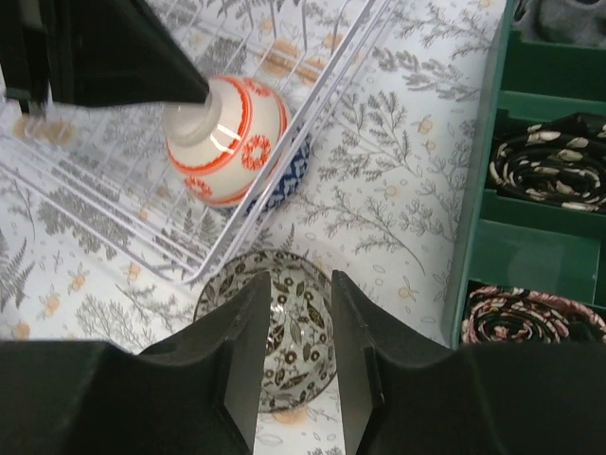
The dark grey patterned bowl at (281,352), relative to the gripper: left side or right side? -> left
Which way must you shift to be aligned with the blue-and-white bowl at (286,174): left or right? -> left
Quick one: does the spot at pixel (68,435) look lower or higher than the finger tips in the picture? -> lower
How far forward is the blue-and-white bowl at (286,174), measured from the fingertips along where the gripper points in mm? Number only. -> 146
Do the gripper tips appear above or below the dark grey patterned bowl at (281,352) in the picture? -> above
